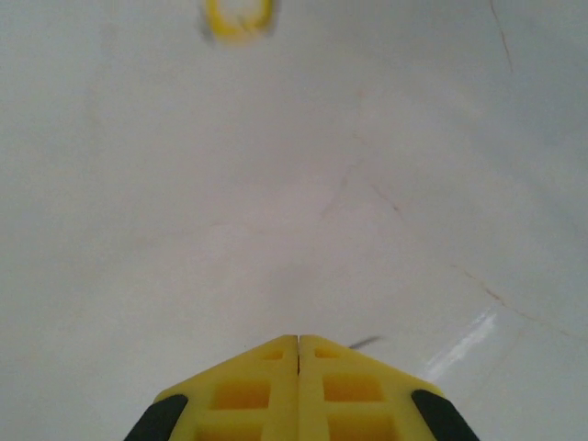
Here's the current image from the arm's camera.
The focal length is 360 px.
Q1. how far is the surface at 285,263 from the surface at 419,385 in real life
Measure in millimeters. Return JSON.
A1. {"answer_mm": 147}

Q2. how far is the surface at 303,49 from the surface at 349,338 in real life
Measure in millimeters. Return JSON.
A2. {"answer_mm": 182}

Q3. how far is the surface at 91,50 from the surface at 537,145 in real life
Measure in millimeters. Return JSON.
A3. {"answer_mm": 290}

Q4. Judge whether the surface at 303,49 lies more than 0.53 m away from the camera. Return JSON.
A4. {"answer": false}

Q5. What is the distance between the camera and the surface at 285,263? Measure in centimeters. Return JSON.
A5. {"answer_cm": 21.0}

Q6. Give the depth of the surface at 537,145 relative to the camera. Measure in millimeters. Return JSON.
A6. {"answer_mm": 225}

